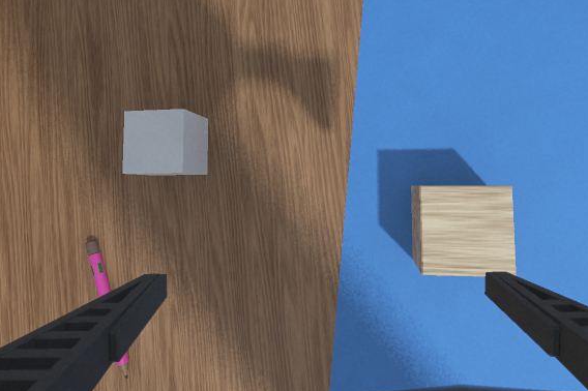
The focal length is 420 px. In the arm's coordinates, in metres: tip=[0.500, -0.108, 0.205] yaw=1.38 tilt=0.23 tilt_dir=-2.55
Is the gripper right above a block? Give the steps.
Block: pixel (165, 143)
Spot straight below the gripper: (349, 232)
Gap right in the image ≈ -0.119 m
Gap up in the image ≈ 0.061 m
Image right, in the arm's axes = (cos(yaw), sin(yaw)) = (cos(1.38), sin(1.38)) = (0.190, 0.982)
Image up, in the arm's axes = (-sin(yaw), cos(yaw)) = (-0.982, 0.190)
Move = gap right × image right + gap up × image up = -0.119 × (0.190, 0.982) + 0.061 × (-0.982, 0.190) = (-0.083, -0.105) m
Goal = tip + move = (0.500, -0.108) + (-0.083, -0.105) = (0.417, -0.213) m
Length of the move = √((-0.083)² + (-0.105)²) = 0.134 m
Lined up (within 0.02 m)? 0.134 ≥ 0.02, so no
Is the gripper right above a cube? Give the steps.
Cube: pixel (463, 230)
Spot straight below the gripper: (349, 232)
Gap right in the image ≈ 0.066 m
Gap up in the image ≈ 0.008 m
Image right, in the arm's axes = (cos(yaw), sin(yaw)) = (cos(1.38), sin(1.38)) = (0.190, 0.982)
Image up, in the arm's axes = (-sin(yaw), cos(yaw)) = (-0.982, 0.190)
Move = gap right × image right + gap up × image up = 0.066 × (0.190, 0.982) + 0.008 × (-0.982, 0.190) = (0.005, 0.066) m
Goal = tip + move = (0.500, -0.108) + (0.005, 0.066) = (0.505, -0.042) m
Length of the move = √(0.005² + 0.066²) = 0.066 m
Lined up (within 0.02 m)? 0.066 ≥ 0.02, so no
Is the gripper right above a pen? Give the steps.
Pen: pixel (103, 287)
Spot straight below the gripper: (349, 232)
Gap right in the image ≈ -0.180 m
Gap up in the image ≈ -0.042 m
Image right, in the arm's axes = (cos(yaw), sin(yaw)) = (cos(1.38), sin(1.38)) = (0.190, 0.982)
Image up, in the arm's axes = (-sin(yaw), cos(yaw)) = (-0.982, 0.190)
Move = gap right × image right + gap up × image up = -0.180 × (0.190, 0.982) + (-0.042) × (-0.982, 0.190) = (0.007, -0.185) m
Goal = tip + move = (0.500, -0.108) + (0.007, -0.185) = (0.507, -0.293) m
Length of the move = √(0.007² + (-0.185)²) = 0.185 m
Lined up (within 0.02 m)? 0.185 ≥ 0.02, so no
